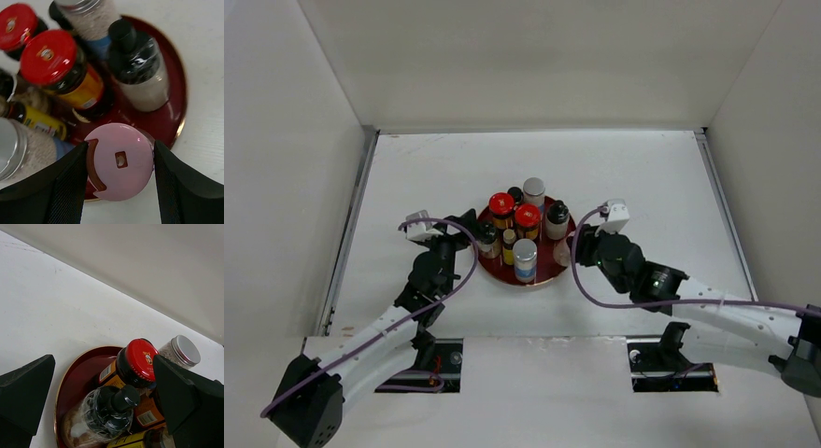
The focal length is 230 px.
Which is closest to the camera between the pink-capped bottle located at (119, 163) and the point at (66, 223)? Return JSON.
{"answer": "point at (66, 223)"}
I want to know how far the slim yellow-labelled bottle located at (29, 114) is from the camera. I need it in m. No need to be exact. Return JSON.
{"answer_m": 0.28}
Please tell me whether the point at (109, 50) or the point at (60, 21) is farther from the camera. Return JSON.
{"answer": "point at (60, 21)"}
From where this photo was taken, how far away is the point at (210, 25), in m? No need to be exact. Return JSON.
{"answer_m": 0.34}
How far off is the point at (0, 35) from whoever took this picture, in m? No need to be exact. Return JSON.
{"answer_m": 0.28}
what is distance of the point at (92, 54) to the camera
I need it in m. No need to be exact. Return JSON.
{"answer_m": 0.33}
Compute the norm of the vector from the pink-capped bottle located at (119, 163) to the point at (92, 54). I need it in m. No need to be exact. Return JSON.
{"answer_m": 0.23}
